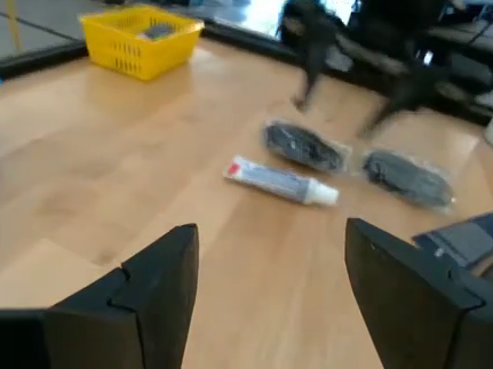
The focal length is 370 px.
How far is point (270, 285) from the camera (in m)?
0.246
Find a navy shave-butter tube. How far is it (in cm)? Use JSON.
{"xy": [469, 239], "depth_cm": 29.8}
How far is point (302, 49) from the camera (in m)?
0.321
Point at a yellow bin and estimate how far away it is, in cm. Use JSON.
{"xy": [138, 56], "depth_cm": 46.6}
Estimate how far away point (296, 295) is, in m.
0.243
